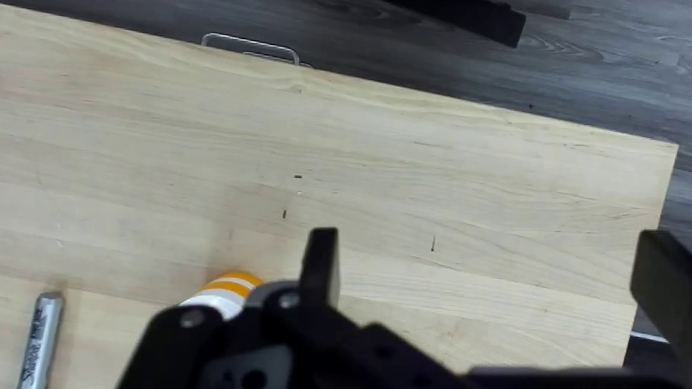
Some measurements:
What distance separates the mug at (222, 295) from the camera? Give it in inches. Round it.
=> 17 in.
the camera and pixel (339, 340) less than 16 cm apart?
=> Yes.
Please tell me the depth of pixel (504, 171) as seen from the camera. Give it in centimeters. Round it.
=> 48 cm.
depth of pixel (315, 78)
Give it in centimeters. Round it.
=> 48 cm.
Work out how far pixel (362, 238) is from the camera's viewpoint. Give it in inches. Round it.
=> 19 in.
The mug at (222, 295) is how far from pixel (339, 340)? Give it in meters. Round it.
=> 0.35 m.
